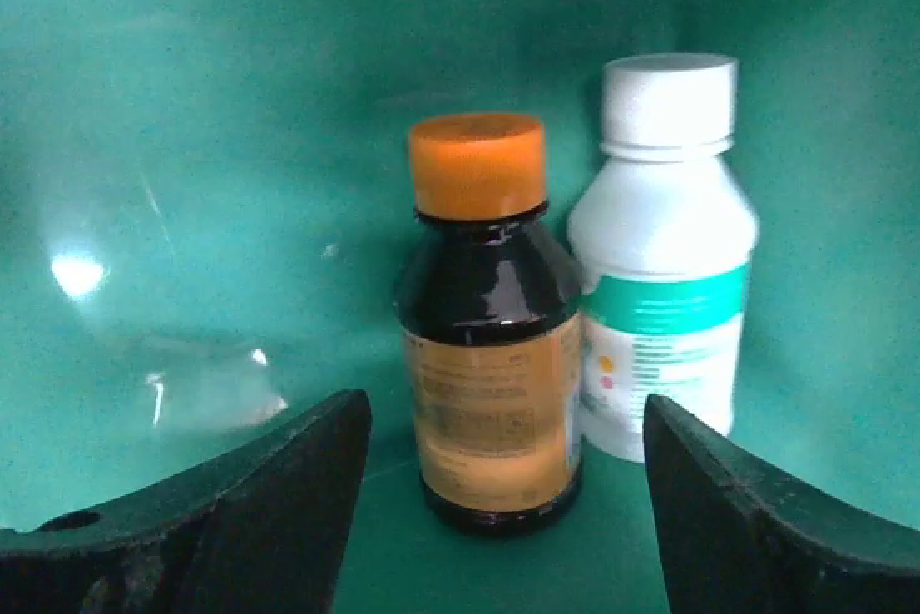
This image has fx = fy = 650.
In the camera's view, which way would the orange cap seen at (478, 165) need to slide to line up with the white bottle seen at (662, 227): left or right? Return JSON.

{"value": "right"}

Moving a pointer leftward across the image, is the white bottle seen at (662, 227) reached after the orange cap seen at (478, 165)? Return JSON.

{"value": "no"}

